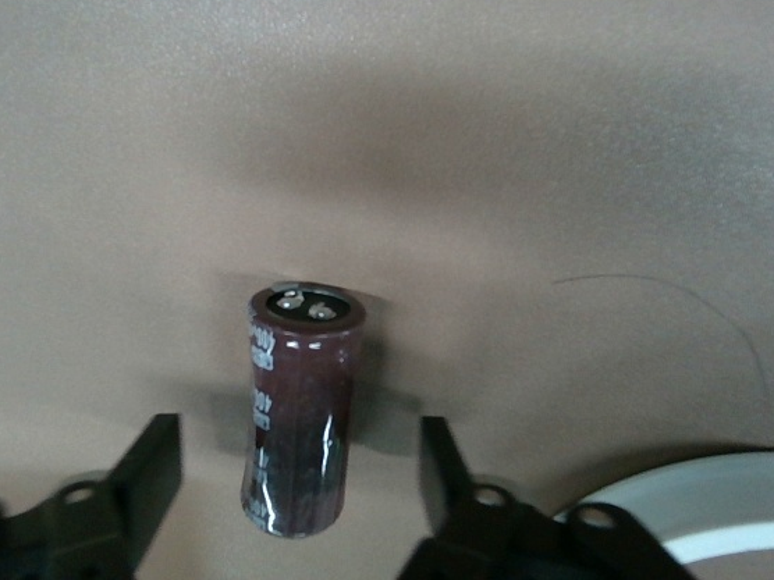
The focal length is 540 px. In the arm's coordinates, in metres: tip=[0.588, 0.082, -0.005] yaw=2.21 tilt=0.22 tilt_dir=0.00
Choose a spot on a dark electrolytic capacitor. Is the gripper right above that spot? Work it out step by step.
Dark electrolytic capacitor: at (305, 330)
Where the gripper would land: (299, 455)
Gap right in the picture: about 0.009 m
Gap up in the picture: about 0.052 m
Picture right, in the arm's axes = (cos(yaw), sin(yaw)) = (cos(2.21), sin(2.21)) = (-0.597, 0.803)
Picture up, in the arm's axes = (-sin(yaw), cos(yaw)) = (-0.803, -0.597)
Move = gap right * picture right + gap up * picture up = 0.009 * (-0.597, 0.803) + 0.052 * (-0.803, -0.597) = (-0.047, -0.024) m
New position = tip + move = (0.588, 0.082) + (-0.047, -0.024) = (0.541, 0.058) m
Length of the move = sqrt((-0.047)^2 + (-0.024)^2) = 0.053 m
Lined up (within 0.02 m)? 0.053 >= 0.02, so no
